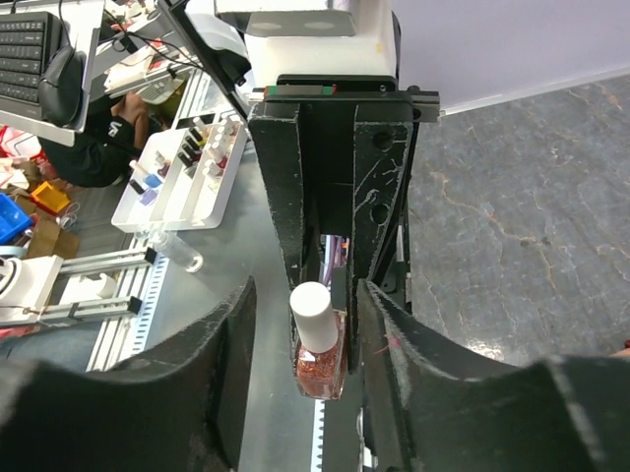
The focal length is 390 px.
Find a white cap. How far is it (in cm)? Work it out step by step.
Pixel: (309, 300)
Endpoints: (296, 323), (332, 311)
Apparent span = sqrt((332 - 296)^2 + (323 - 311)^2) = 38 px
Actual span ≈ 1.4 cm
Distance from the camera = focal length * actual span / apparent span = 390 * 1.4 / 38 = 14.4 cm
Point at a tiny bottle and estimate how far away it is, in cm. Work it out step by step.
Pixel: (152, 181)
Endpoints: (129, 164), (158, 185)
Apparent span = sqrt((158 - 129)^2 + (185 - 164)^2) = 36 px
Actual span ≈ 7.9 cm
Distance from the camera = focal length * actual span / apparent span = 390 * 7.9 / 36 = 85.6 cm
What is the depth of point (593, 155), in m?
0.56
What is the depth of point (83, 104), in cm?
50.0
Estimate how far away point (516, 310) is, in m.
0.49
